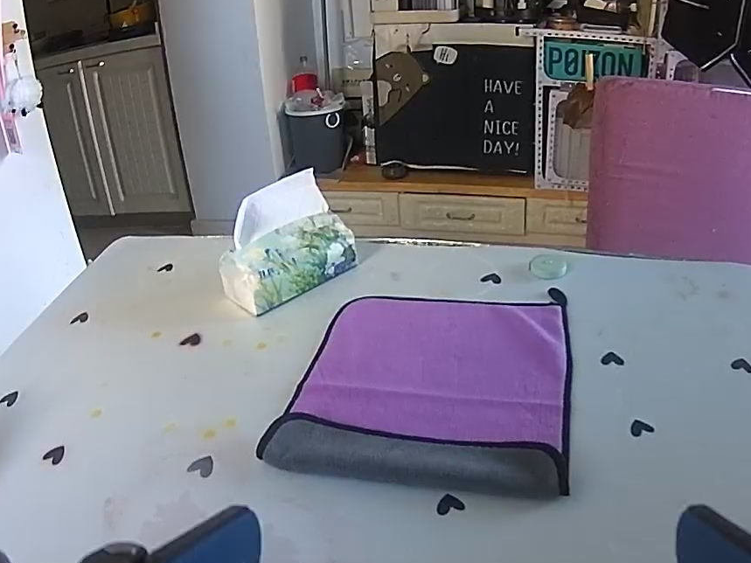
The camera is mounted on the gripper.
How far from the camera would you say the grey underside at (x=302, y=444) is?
60cm
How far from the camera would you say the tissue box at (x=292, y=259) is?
82cm
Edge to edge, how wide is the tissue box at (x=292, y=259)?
9cm
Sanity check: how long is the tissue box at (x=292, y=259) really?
19cm
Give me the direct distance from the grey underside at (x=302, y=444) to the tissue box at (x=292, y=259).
31cm
